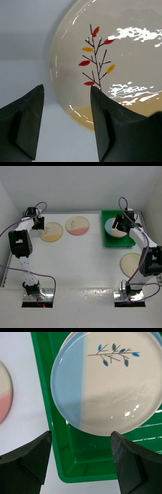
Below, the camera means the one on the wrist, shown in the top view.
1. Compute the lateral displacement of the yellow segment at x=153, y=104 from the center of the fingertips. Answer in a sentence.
The lateral shift required before the jaws line up with the yellow segment at x=153, y=104 is 11.6 cm to the right.
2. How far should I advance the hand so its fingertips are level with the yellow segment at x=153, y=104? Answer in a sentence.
Ignoring sideways offset, the yellow segment at x=153, y=104 is ahead of the fingertips along the tool axis by 1.3 cm.
